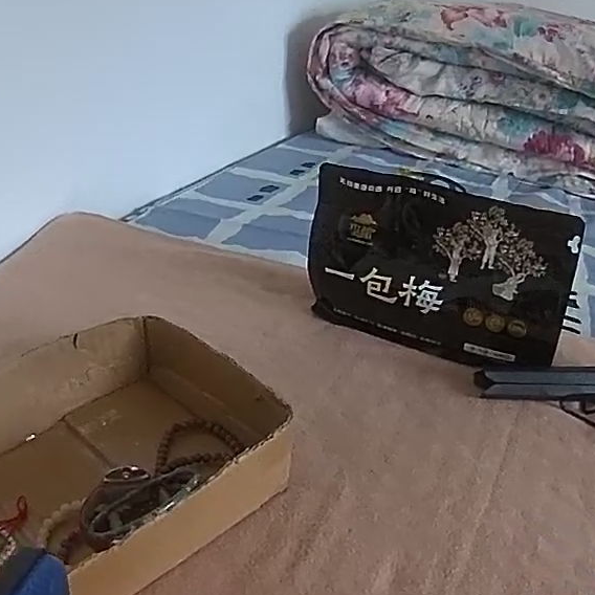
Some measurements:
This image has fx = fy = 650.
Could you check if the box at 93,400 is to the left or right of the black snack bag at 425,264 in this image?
left
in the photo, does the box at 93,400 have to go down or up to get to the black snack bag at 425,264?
up
